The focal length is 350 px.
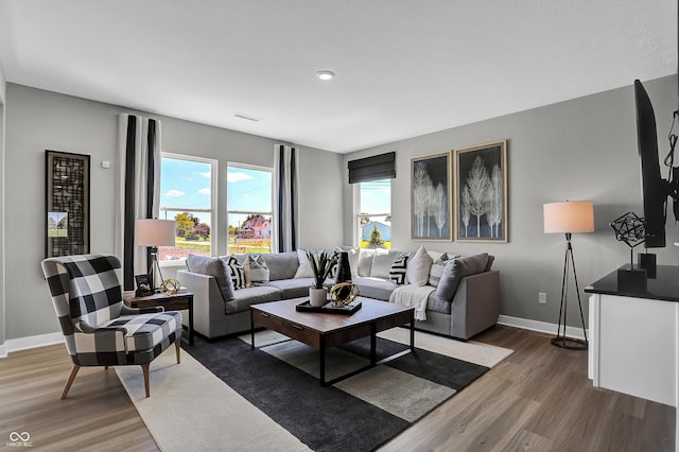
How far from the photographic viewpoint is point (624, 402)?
2.35 metres

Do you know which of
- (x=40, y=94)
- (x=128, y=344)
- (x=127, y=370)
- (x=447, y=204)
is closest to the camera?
(x=128, y=344)

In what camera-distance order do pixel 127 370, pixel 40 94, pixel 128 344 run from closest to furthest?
pixel 128 344 → pixel 127 370 → pixel 40 94

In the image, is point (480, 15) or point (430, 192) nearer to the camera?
point (480, 15)

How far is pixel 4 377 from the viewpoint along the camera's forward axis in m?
2.76

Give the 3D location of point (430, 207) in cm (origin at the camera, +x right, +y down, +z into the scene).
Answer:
(133, -27, 511)

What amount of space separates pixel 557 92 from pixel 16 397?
17.5 feet

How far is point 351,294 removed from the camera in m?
3.32

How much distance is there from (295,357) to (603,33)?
3505mm

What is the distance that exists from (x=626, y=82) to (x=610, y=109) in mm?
284

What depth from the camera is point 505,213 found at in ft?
14.1

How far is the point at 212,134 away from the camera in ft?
16.0

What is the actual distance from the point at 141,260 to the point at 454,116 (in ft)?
13.7

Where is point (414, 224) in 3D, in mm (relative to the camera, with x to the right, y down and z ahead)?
(1144, -24, 5324)

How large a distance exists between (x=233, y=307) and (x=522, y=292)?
3.36 metres

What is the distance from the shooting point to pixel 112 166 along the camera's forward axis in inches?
158

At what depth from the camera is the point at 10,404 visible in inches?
91.7

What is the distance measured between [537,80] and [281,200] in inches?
146

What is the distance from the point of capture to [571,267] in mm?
3822

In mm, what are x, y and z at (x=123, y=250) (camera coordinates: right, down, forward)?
(-2486, 287, 4008)

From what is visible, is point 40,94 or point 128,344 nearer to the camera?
point 128,344

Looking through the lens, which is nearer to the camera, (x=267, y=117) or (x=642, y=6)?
(x=642, y=6)

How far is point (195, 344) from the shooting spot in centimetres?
352
